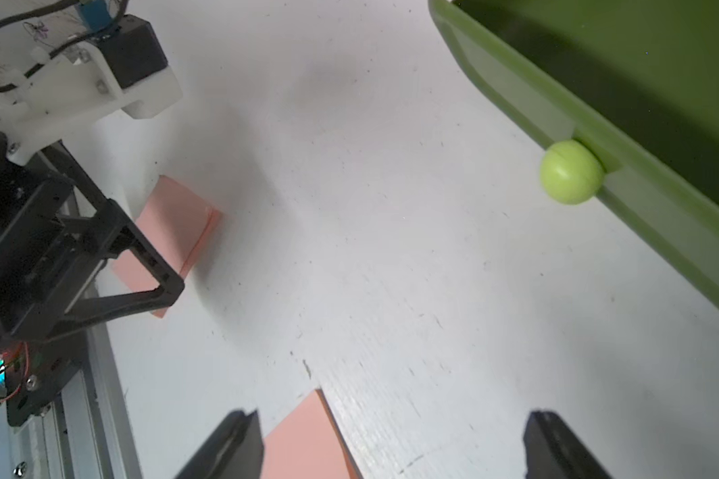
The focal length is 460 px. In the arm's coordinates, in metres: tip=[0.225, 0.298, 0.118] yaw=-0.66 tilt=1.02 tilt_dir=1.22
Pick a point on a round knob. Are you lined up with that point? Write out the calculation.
Round knob: at (574, 171)
Spot straight below the gripper: (509, 437)
Error right in the picture ~ 0.044 m
Error up in the picture ~ 0.082 m
Picture right, in the arm's axes = (cos(yaw), sin(yaw)) = (cos(-0.66), sin(-0.66)) = (0.790, -0.613)
Picture up, in the arm's axes = (-sin(yaw), cos(yaw)) = (0.613, 0.790)
Move = error right * picture right + error up * picture up = 0.044 * (0.790, -0.613) + 0.082 * (0.613, 0.790) = (0.085, 0.038) m
New position = tip + move = (0.225, 0.298) + (0.085, 0.038) = (0.310, 0.336) m
Length of the move = sqrt(0.085**2 + 0.038**2) = 0.093 m
Lined up (within 0.02 m)? 0.093 >= 0.02, so no
